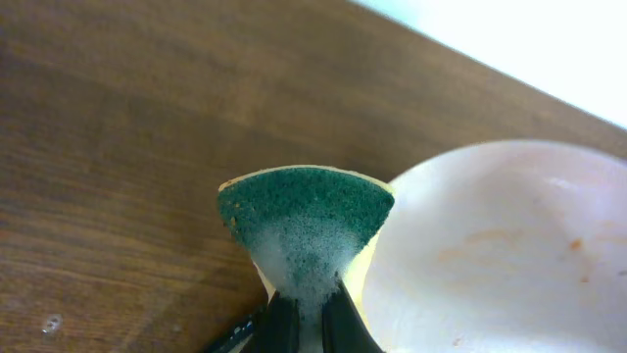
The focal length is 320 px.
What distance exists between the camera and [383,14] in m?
0.283

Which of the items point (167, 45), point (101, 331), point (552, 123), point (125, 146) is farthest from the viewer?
point (552, 123)

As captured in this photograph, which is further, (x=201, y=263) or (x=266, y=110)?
(x=266, y=110)

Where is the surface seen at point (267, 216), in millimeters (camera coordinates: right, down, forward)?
(-12, 10, 82)

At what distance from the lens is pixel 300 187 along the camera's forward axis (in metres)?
0.083

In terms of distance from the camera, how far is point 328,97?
0.236 metres

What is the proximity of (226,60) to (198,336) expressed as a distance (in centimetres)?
17.0

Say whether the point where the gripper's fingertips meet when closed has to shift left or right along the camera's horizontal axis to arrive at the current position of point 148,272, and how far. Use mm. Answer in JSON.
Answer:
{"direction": "left", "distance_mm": 85}

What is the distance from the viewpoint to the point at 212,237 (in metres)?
0.180

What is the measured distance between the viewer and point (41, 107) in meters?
0.169

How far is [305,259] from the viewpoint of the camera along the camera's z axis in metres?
0.081

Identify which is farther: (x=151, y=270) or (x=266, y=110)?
(x=266, y=110)

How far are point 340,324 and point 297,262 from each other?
0.063 ft

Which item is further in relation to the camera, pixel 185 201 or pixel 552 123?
pixel 552 123

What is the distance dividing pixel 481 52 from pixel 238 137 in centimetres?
25.3

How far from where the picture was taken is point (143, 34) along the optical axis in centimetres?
20.0

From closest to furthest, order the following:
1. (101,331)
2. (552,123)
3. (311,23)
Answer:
1. (101,331)
2. (311,23)
3. (552,123)

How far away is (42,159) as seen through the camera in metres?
0.162

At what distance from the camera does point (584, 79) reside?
31.7 centimetres

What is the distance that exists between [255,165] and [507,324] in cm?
16.3

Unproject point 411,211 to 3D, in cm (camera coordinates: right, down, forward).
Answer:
(5.1, 1.8, 16.5)

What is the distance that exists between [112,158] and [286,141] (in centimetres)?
10.2

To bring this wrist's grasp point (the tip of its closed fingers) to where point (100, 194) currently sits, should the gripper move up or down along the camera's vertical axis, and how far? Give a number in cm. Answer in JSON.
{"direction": "up", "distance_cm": 2.5}

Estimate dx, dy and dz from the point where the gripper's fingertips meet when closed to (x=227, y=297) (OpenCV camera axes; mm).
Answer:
(-46, 32, 78)

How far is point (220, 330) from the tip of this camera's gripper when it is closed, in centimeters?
10.0

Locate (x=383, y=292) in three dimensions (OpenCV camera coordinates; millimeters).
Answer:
(34, 56, 153)

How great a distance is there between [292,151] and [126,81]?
0.354ft
